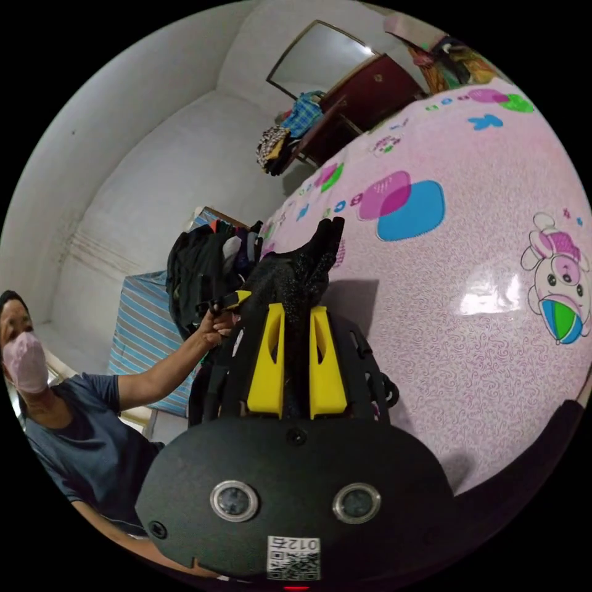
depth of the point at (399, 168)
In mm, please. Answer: 312 mm
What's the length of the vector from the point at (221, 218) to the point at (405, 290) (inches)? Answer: 79.0 in
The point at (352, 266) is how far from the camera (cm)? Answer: 36.3 cm
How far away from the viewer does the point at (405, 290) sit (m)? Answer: 0.238 m
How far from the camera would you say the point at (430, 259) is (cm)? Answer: 21.3 cm
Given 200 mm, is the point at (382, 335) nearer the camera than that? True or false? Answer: False
